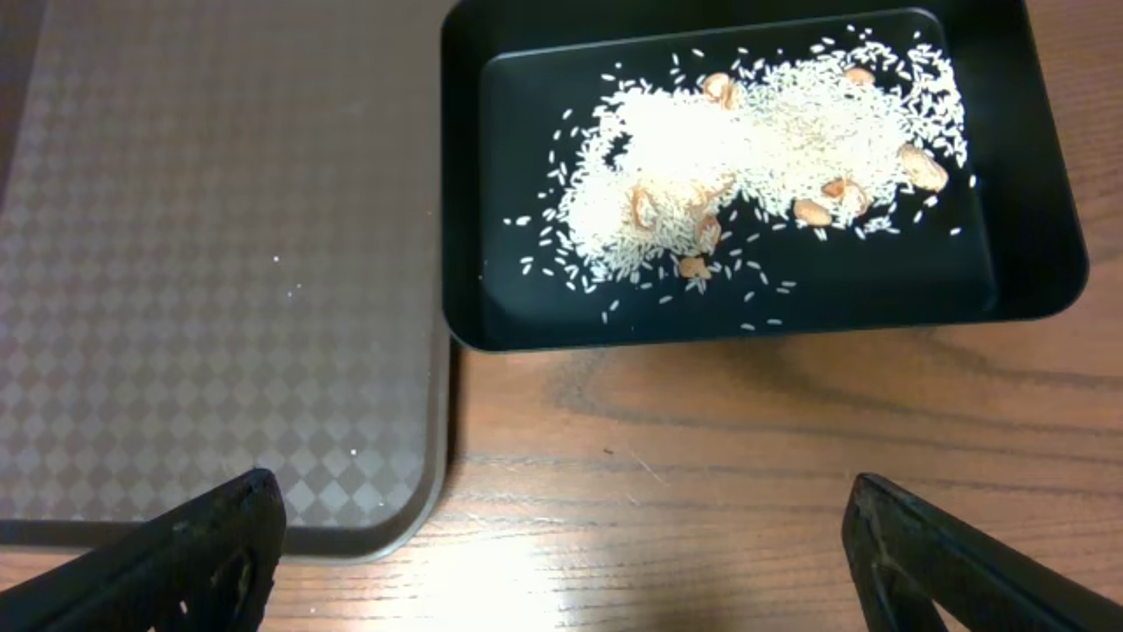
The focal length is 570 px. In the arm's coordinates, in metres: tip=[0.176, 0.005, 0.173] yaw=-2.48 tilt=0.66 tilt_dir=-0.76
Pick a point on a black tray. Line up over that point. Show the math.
Black tray: pixel (529, 55)
Going straight down, the gripper lands at: (602, 469)
Error right in the picture: about -0.038 m
Error up in the picture: about 0.225 m
Picture right, in the arm's axes = (cos(yaw), sin(yaw)) = (cos(-2.48), sin(-2.48)) = (-0.789, -0.614)
Picture up, in the arm's axes = (-sin(yaw), cos(yaw)) = (0.614, -0.789)
Move = error right * picture right + error up * picture up = -0.038 * (-0.789, -0.614) + 0.225 * (0.614, -0.789) = (0.168, -0.154) m
Target = tip + move = (0.176, 0.005) + (0.168, -0.154) = (0.344, -0.149) m
Distance to move = sqrt(0.168^2 + (-0.154)^2) = 0.228 m
Lined up before moving (within 0.02 m)? 0.228 >= 0.02, so no
